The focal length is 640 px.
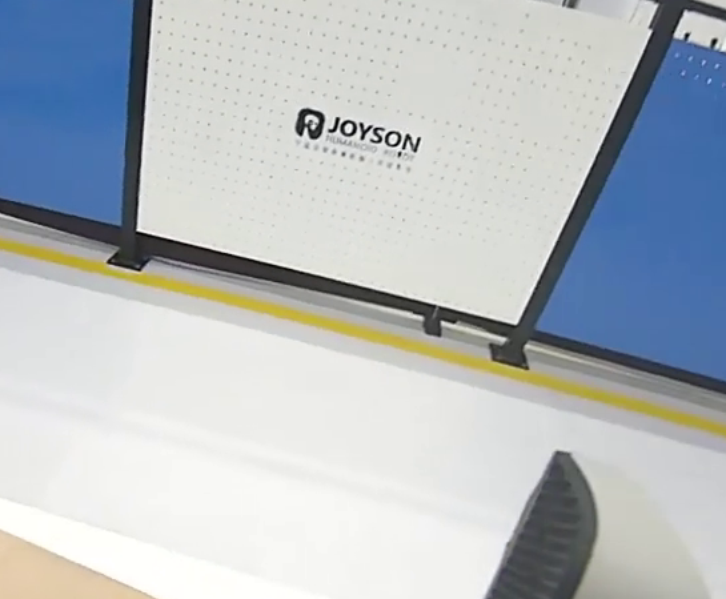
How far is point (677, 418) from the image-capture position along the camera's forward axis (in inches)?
91.99

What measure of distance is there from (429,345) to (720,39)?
4.086ft

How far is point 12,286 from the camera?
77.19 inches

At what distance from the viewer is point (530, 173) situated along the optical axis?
229.8cm

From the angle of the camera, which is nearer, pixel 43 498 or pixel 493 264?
pixel 43 498

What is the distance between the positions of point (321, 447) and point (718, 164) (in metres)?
1.56

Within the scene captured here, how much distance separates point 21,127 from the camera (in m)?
2.32

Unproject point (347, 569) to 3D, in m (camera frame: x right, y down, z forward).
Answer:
(-0.035, 0.580, 1.281)

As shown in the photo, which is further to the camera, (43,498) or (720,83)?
(720,83)

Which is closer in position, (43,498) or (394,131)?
(43,498)

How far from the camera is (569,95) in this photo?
7.254 ft

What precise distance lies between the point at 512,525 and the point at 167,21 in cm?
184.5

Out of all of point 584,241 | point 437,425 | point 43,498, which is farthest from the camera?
point 584,241

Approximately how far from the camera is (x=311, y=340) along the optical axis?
2.14m

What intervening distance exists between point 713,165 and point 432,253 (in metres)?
0.89

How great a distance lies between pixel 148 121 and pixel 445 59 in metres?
0.99

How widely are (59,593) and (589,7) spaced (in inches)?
91.13

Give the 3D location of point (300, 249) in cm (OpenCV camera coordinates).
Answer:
(-24.8, -14.2, 242.9)

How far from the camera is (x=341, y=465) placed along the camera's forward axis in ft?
5.20

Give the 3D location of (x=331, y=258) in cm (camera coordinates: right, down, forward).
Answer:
(-13.7, -10.6, 243.2)

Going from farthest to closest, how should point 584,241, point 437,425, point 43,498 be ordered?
point 584,241, point 437,425, point 43,498

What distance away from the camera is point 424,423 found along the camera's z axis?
73.18 inches

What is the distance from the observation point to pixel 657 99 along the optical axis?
7.255 feet
